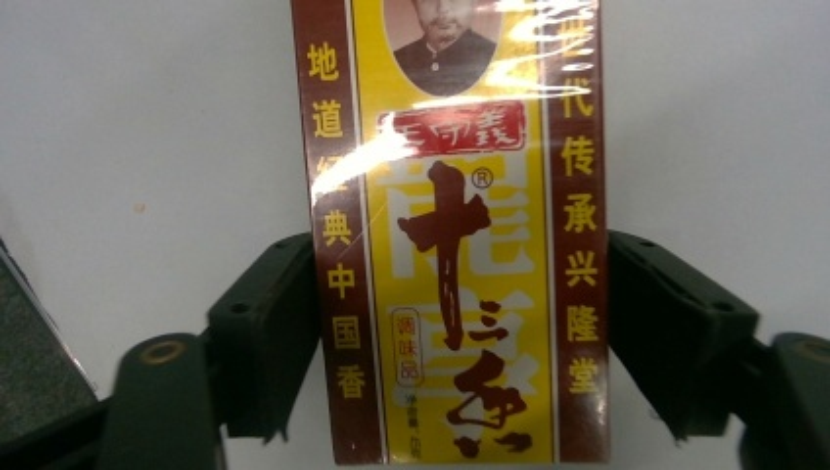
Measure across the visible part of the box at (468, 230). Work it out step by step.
Physical size ≈ 5.0 cm
Opposite edges: (313, 235), (603, 226)
Size in the image = √((603 - 313)² + (235 - 226)²) = 290 px
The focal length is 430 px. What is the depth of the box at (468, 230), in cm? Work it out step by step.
Distance from the camera = focal length · physical size / size in the image = 430 · 5.0 / 290 = 7.4 cm
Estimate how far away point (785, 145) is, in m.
0.10
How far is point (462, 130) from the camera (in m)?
0.07
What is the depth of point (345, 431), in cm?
8.0
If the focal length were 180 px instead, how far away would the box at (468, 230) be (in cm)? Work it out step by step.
Distance from the camera = focal length · physical size / size in the image = 180 · 5.0 / 290 = 3.1 cm
